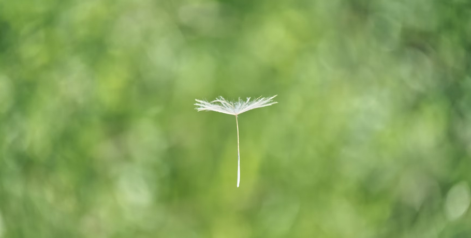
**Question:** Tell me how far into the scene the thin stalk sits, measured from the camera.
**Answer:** 10.4 cm.

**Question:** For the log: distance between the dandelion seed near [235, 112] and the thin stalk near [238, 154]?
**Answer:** 0.8 cm.

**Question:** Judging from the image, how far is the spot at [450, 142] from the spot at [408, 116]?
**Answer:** 0.9 cm.

